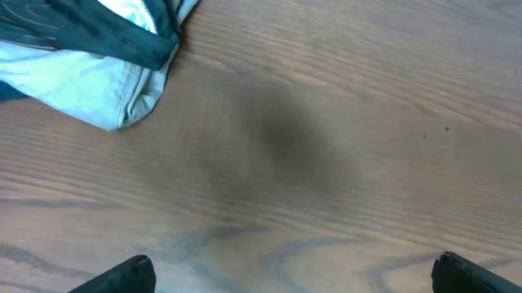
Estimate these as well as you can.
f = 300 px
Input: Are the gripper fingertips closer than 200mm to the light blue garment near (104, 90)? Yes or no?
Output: no
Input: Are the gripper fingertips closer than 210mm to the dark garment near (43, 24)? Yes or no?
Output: no
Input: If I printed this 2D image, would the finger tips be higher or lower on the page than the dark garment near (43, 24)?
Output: lower
